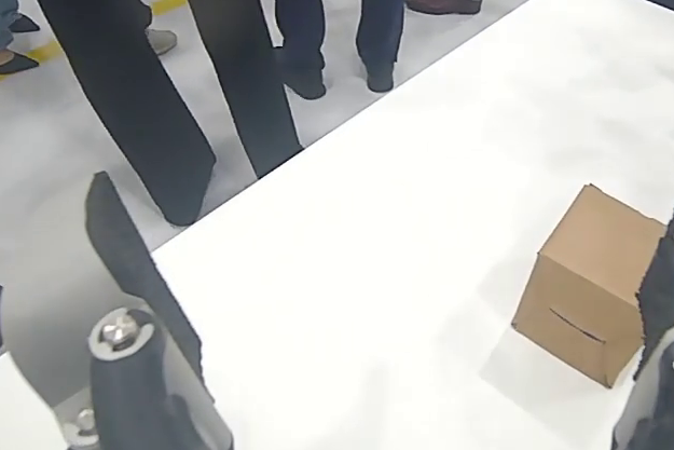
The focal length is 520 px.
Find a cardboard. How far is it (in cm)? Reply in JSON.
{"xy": [578, 308], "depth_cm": 31.5}
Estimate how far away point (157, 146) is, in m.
1.036
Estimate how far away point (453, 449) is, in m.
0.304
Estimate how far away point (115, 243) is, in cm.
9.3
